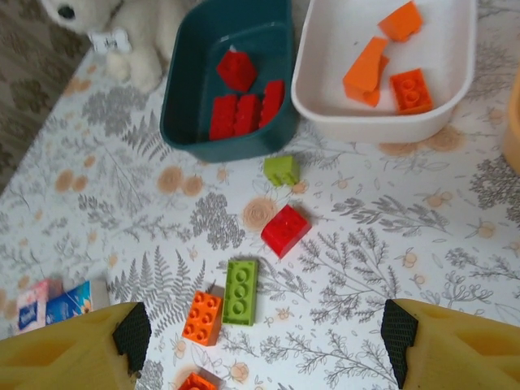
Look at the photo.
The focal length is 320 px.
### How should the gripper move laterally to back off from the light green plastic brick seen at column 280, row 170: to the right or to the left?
left

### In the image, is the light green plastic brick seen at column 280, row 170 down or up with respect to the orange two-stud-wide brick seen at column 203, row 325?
up

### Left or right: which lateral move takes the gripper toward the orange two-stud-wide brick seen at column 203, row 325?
left

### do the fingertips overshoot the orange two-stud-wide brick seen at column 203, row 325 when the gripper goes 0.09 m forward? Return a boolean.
false

